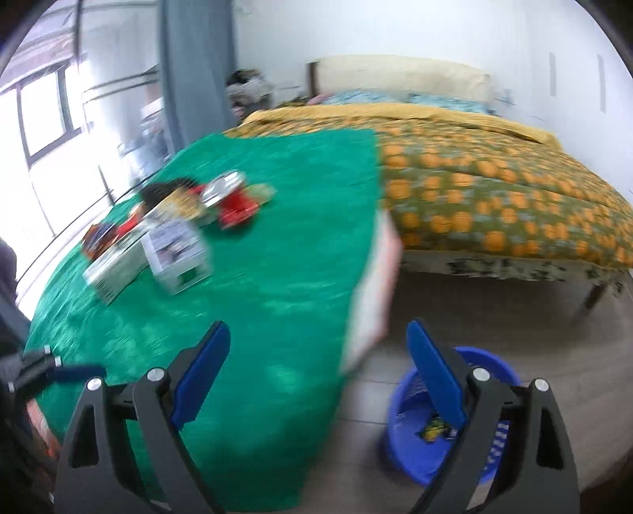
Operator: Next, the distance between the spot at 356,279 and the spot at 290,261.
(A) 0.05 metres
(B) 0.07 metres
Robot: B
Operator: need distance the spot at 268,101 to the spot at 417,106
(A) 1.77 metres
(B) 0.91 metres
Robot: A
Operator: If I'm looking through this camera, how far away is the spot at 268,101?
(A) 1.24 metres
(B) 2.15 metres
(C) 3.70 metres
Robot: B
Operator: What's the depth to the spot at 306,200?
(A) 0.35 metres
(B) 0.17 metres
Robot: A
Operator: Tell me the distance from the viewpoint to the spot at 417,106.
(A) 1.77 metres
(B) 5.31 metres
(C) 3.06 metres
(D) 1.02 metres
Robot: D
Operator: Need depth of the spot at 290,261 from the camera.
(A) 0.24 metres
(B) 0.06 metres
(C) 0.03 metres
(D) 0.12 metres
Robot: A
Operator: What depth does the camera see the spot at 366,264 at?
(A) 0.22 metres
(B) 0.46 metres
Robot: A
